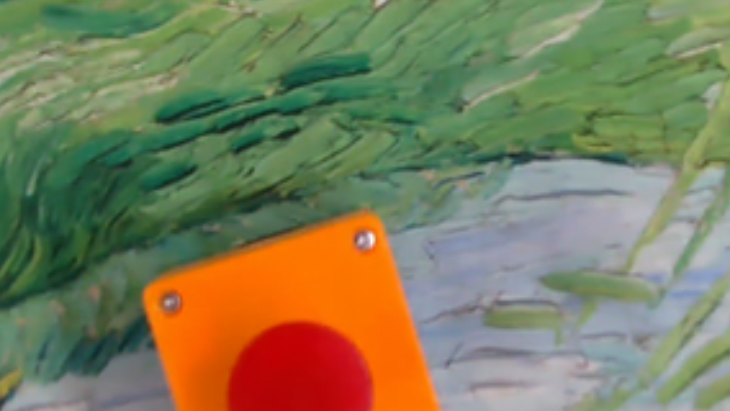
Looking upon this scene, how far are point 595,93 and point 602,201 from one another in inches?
1.47

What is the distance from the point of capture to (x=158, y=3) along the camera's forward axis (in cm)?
39.4

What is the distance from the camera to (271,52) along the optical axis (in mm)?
396

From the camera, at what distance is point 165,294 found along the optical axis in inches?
13.23

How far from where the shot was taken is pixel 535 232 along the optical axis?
0.401 metres

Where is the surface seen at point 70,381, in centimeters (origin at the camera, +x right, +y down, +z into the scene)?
(-10.1, 6.0, 39.8)

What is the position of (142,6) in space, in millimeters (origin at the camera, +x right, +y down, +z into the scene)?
(-76, -68, 393)

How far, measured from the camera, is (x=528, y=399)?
40.3 centimetres

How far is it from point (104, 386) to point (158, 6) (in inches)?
5.17

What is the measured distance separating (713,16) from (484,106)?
3.33 inches

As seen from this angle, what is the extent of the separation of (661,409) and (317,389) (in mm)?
151

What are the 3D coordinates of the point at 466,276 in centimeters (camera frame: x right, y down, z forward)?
(3.5, 2.4, 40.1)

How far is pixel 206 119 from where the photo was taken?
0.396 meters

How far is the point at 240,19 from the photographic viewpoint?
39.5cm

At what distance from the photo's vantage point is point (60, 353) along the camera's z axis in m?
0.398

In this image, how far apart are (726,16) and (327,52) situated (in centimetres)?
13.8

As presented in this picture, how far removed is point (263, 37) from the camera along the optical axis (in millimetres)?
395

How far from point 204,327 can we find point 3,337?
0.098 metres
